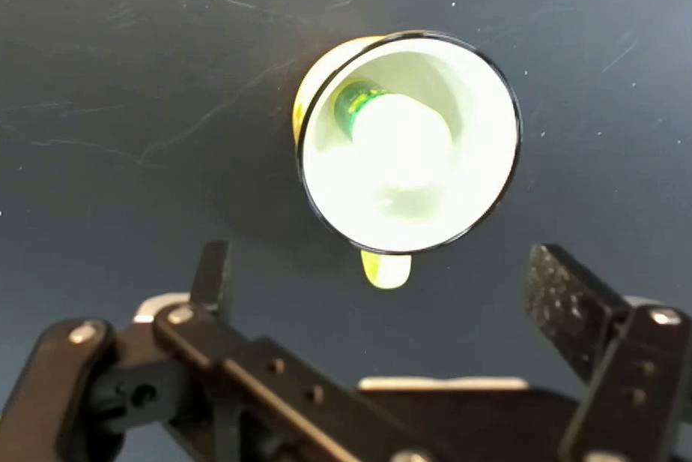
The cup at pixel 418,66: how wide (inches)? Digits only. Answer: 3.7
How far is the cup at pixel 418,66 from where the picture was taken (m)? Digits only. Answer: 0.248
